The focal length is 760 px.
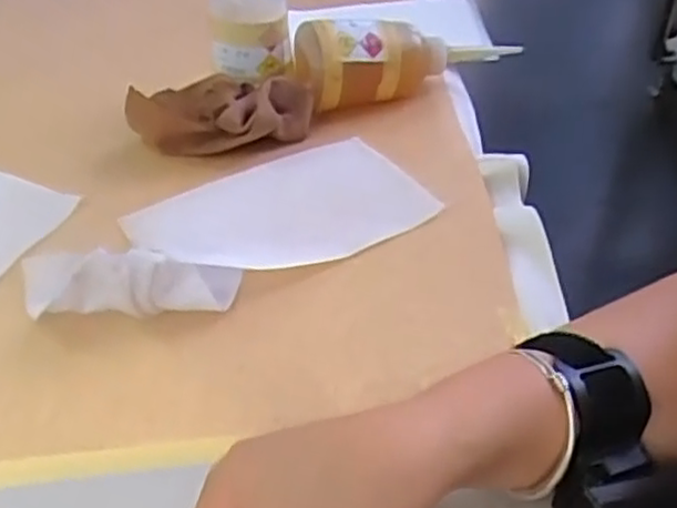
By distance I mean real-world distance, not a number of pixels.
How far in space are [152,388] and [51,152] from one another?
226 millimetres

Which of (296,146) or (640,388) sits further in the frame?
(296,146)

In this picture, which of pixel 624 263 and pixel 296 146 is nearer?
pixel 296 146

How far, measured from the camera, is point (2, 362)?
0.408m

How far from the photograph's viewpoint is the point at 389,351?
1.365 ft

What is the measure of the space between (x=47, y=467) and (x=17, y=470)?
14 millimetres

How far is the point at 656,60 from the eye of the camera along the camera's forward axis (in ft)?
6.488

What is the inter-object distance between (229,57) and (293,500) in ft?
1.210

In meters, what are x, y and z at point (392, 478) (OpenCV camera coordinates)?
(0.019, 0.080, 0.269)

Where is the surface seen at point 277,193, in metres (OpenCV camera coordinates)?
(-0.039, -0.039, 0.490)

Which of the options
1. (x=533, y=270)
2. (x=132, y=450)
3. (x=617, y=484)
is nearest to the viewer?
(x=617, y=484)

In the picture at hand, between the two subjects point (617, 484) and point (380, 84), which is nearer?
point (617, 484)

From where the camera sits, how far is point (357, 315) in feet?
1.404

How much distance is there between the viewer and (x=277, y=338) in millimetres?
414

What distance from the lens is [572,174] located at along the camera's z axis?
1814 mm

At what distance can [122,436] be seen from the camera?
377mm

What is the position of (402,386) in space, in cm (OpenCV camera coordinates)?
(3.4, 7.0, 40.1)

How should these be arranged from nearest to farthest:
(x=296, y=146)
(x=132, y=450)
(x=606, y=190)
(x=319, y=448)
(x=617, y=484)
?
(x=319, y=448) → (x=617, y=484) → (x=132, y=450) → (x=296, y=146) → (x=606, y=190)

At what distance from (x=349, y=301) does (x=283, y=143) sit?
0.160 meters

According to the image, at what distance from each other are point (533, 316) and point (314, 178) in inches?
6.69

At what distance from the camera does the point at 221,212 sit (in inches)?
18.76

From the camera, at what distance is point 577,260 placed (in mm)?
1832

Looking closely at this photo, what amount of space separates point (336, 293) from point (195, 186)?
0.138 metres
